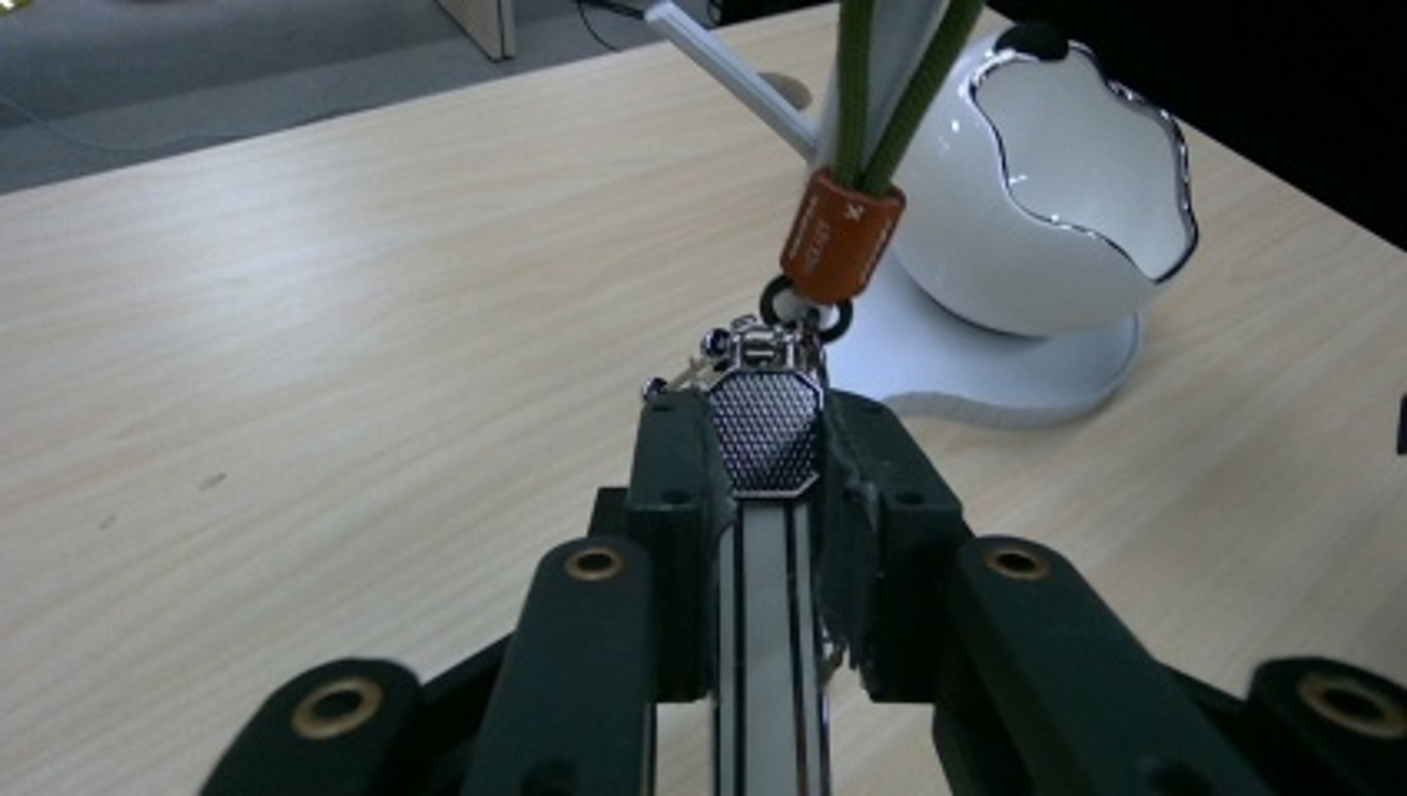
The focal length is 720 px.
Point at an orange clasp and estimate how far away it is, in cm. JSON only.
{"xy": [841, 237], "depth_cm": 18.1}
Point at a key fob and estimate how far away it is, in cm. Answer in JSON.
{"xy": [764, 436], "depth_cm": 10.8}
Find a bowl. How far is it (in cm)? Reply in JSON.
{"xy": [997, 213], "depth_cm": 26.4}
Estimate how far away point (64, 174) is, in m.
1.27
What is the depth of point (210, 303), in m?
0.31
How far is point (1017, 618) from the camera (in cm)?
6.1
